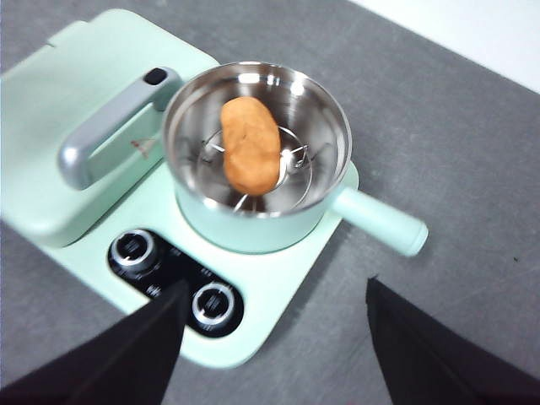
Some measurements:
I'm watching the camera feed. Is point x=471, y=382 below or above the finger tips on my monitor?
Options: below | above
below
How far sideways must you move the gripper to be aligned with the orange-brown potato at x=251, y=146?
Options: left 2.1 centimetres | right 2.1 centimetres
left 2.1 centimetres
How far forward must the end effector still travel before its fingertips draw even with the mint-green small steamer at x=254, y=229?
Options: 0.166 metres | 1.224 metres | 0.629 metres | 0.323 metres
0.166 metres
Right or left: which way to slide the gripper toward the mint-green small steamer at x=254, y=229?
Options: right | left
left
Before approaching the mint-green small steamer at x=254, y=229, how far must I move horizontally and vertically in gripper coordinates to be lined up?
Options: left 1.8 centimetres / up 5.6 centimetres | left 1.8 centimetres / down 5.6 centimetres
left 1.8 centimetres / down 5.6 centimetres
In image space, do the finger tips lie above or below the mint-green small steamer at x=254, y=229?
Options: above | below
below
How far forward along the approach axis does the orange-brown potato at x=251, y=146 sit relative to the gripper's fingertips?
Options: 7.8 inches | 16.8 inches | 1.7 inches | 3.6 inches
7.8 inches
